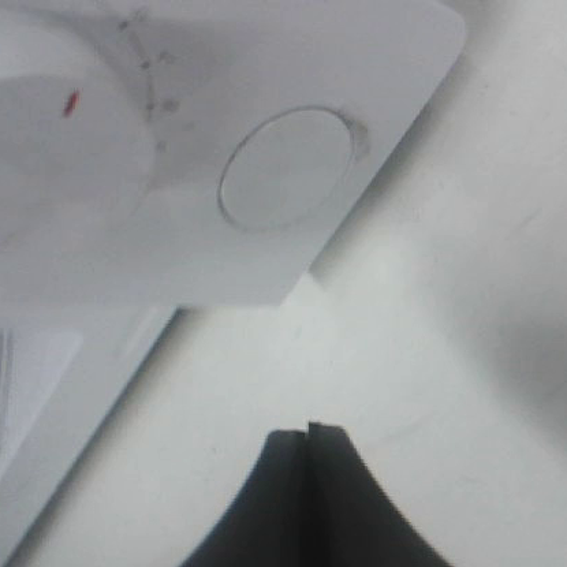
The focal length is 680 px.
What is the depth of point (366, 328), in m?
0.196
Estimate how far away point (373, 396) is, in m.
0.194
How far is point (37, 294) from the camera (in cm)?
14.4
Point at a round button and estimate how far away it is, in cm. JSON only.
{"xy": [284, 170], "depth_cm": 15.4}
